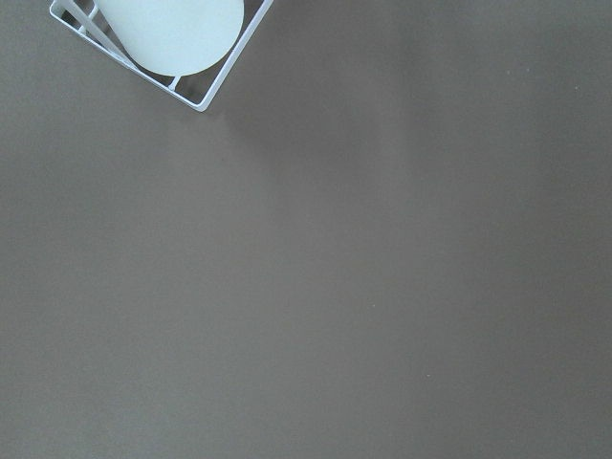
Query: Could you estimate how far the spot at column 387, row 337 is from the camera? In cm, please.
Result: 34.8
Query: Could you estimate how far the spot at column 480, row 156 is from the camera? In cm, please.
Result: 35.0
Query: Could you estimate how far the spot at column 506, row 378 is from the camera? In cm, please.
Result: 34.9
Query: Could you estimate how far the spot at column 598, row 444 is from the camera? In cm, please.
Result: 34.9
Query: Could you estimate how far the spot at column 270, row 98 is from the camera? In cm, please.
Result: 34.8
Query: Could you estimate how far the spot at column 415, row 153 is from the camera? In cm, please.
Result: 34.9
